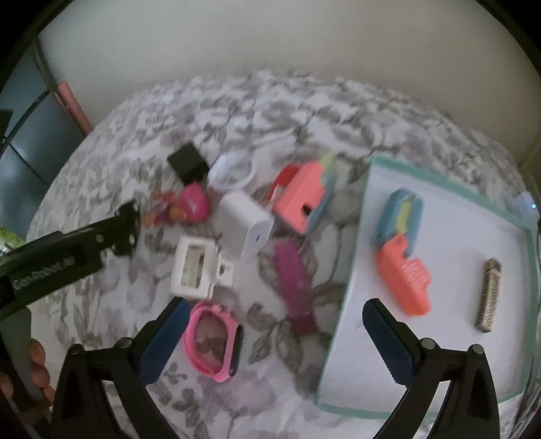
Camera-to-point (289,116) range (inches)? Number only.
10.7
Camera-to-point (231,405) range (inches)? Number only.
5.1
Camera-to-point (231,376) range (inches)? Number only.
5.6
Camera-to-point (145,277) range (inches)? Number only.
7.4
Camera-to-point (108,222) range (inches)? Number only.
6.5
